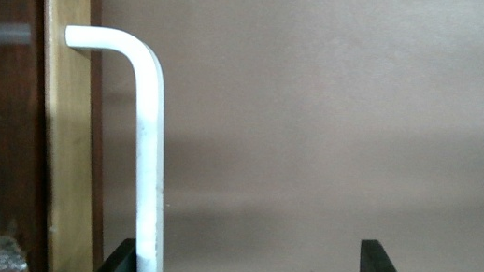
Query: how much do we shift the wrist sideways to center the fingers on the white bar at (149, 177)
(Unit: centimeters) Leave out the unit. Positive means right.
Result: -3.4
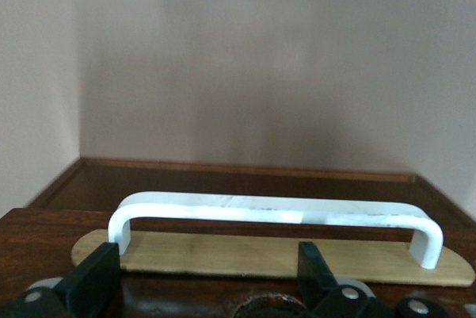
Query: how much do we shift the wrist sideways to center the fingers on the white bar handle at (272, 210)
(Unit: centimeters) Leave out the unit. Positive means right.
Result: +3.1
